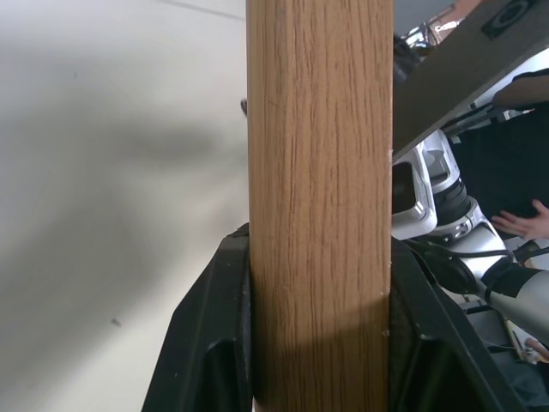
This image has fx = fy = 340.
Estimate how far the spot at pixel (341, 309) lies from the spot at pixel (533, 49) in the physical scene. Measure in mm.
89 mm.
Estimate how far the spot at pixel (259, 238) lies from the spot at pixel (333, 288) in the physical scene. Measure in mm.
18 mm.
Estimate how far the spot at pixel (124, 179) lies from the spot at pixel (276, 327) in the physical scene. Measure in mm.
191 mm.
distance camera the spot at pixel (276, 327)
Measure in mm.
69 mm.
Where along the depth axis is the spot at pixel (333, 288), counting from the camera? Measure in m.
0.068 m.
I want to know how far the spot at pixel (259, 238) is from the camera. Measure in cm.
7.2 cm.
